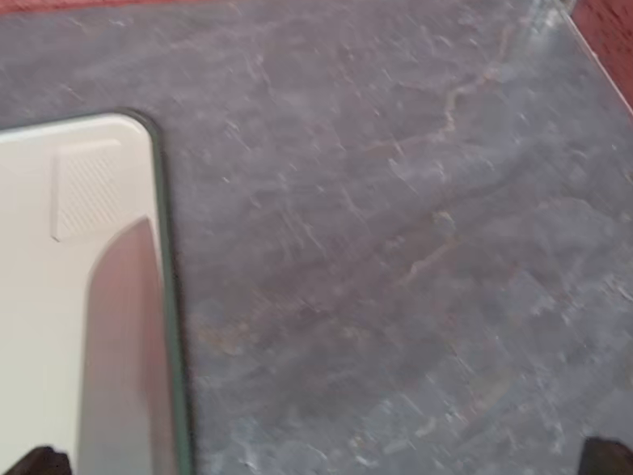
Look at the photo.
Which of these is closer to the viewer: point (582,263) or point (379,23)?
point (582,263)
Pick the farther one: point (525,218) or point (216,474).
point (525,218)
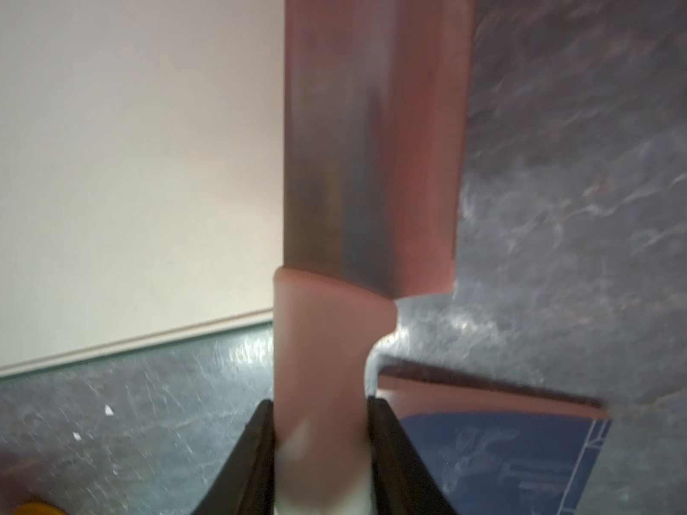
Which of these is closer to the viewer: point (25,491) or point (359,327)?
point (359,327)
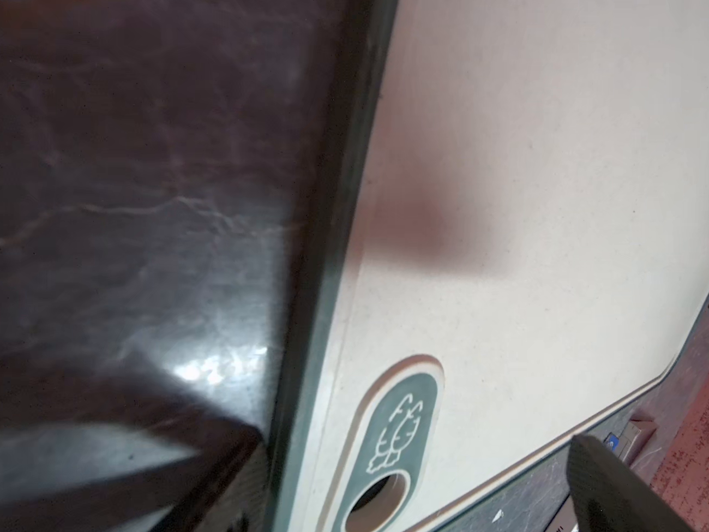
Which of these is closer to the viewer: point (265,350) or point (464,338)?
point (265,350)
